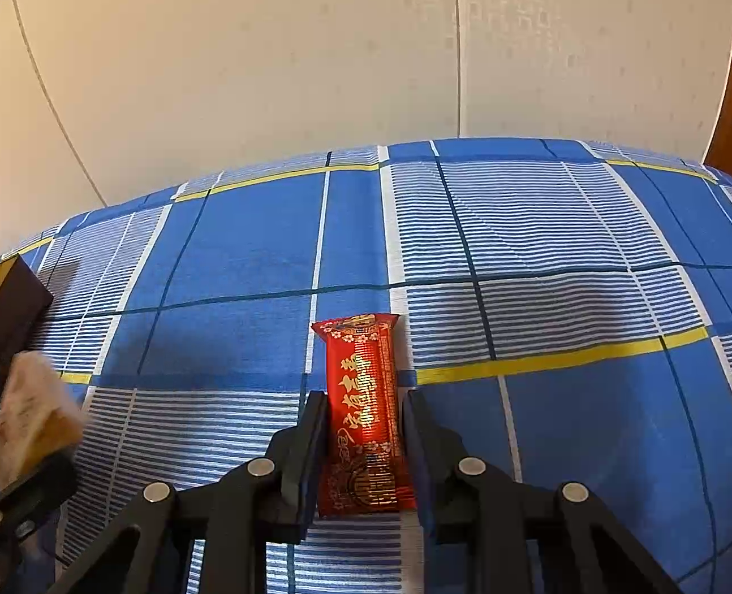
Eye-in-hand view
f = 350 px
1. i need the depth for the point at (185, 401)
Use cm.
14 cm.
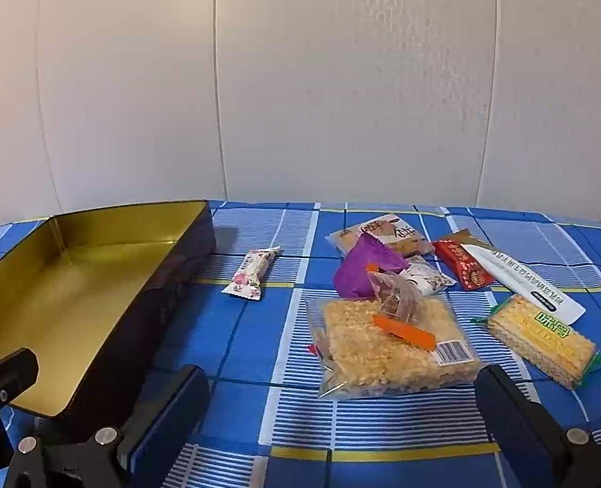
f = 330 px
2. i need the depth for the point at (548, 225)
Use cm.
36 cm.
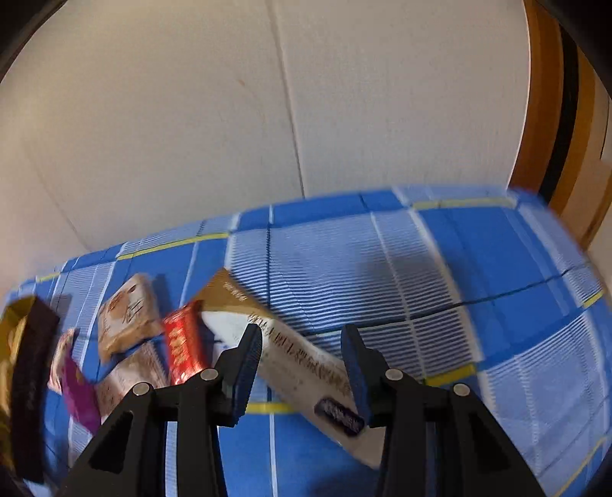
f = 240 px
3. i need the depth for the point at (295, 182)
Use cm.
27 cm.
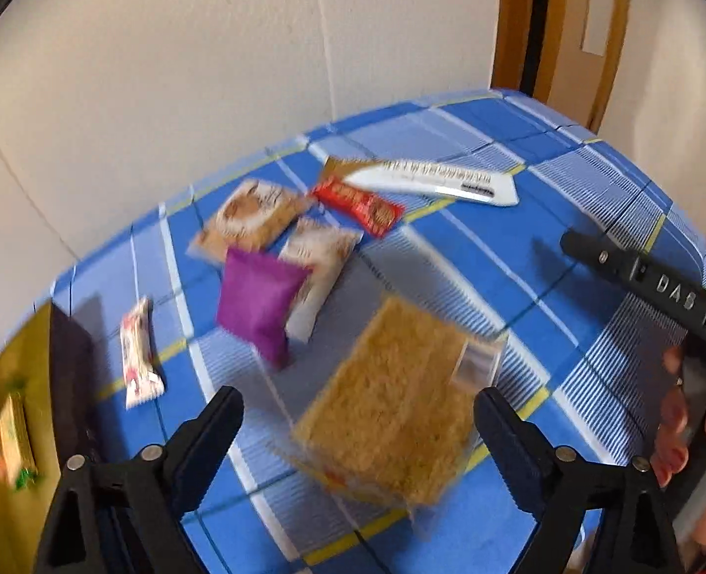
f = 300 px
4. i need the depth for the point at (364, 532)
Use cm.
11 cm.
